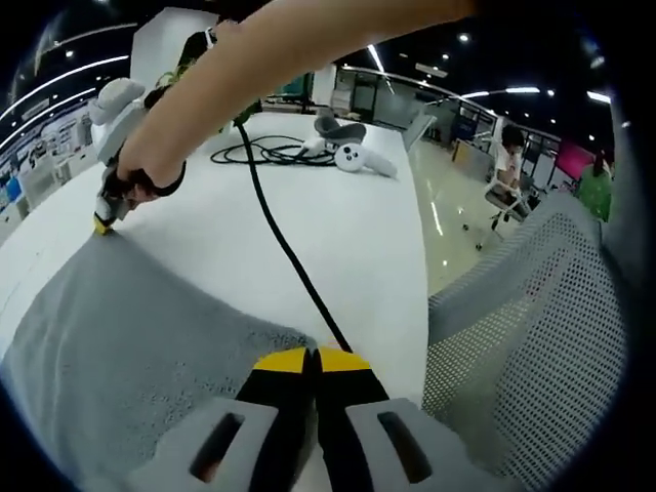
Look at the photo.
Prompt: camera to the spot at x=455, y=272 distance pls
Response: 161.3cm

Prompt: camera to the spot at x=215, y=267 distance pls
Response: 19.6cm

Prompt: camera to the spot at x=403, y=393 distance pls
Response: 12.5cm

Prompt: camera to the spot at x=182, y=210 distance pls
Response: 26.3cm

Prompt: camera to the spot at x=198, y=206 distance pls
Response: 27.6cm

